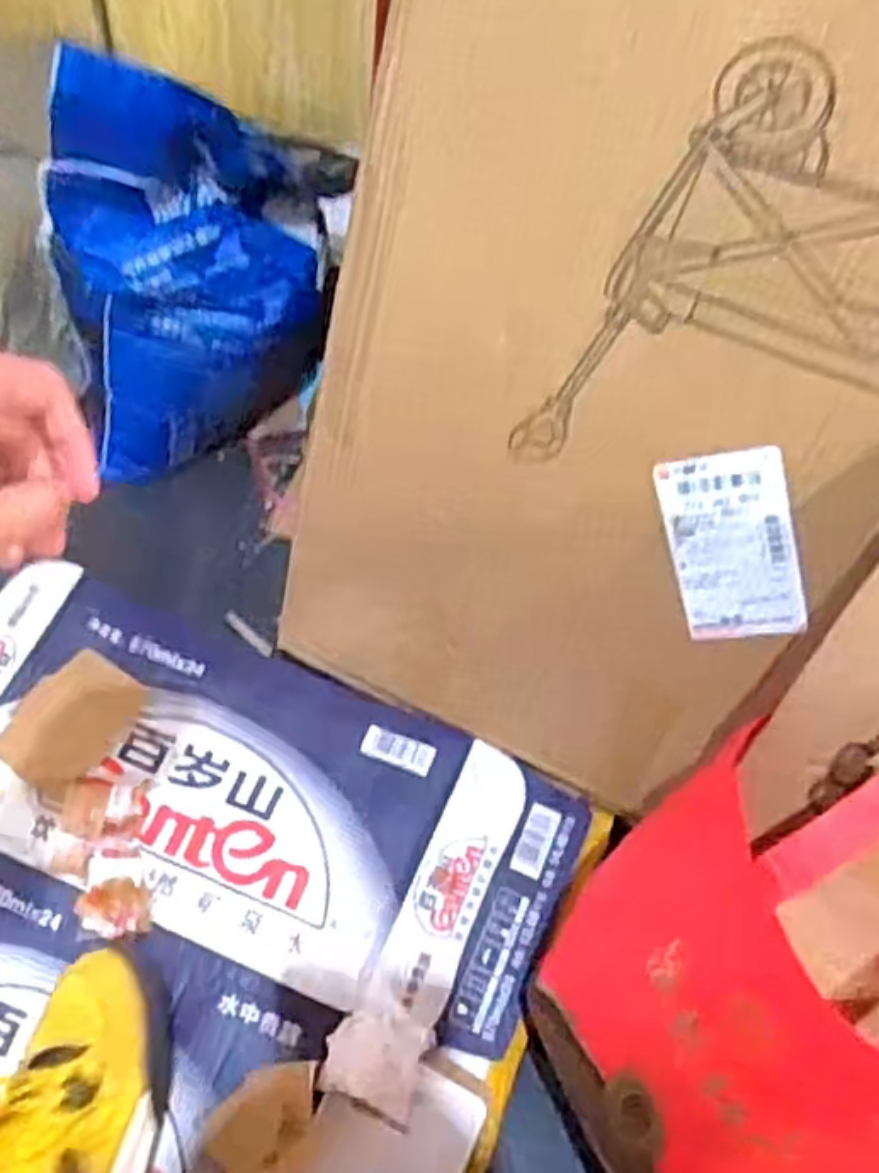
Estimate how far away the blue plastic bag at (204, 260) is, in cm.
92.7
